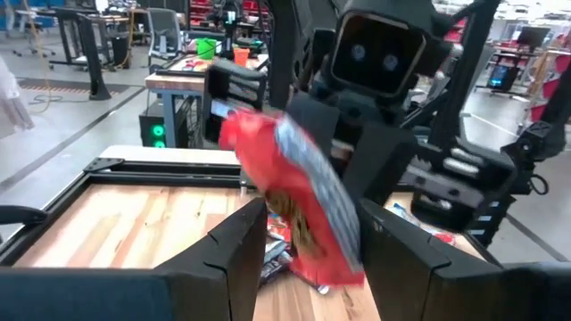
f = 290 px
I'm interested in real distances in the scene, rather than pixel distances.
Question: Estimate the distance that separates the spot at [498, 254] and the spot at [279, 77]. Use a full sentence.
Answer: The vector from the spot at [498, 254] to the spot at [279, 77] has a length of 206.6 centimeters.

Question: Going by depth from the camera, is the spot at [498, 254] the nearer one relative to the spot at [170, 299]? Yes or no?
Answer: no

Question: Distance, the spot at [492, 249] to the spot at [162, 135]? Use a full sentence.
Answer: The distance of the spot at [492, 249] from the spot at [162, 135] is about 234.3 centimeters.

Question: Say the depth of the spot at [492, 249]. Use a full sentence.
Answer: The z-distance from the camera to the spot at [492, 249] is 189.8 centimeters.

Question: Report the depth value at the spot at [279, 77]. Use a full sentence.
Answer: The distance between the lens and the spot at [279, 77] is 52.1 centimeters.

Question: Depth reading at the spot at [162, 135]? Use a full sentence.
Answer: The spot at [162, 135] has a depth from the camera of 197.8 centimeters.

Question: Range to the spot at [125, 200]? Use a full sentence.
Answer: The spot at [125, 200] is at a depth of 55.1 centimeters.

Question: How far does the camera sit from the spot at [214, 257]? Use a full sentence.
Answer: The spot at [214, 257] appears at a camera distance of 6.3 centimeters.

